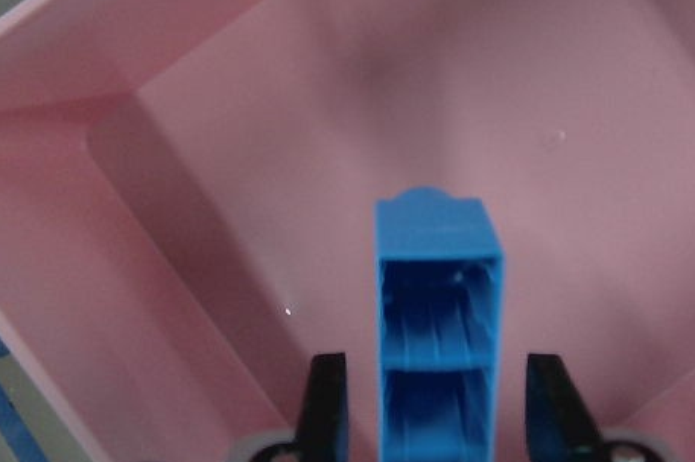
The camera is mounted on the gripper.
What's the approach-axis offset to the blue block at column 440, row 257 from the fingertips? Tell me briefly.
Answer:
24 mm from the fingertips.
Per the end effector's camera, does it need to go up or down to point at the blue block at column 440, row 257? Tell me briefly.
Answer:
Shift up.
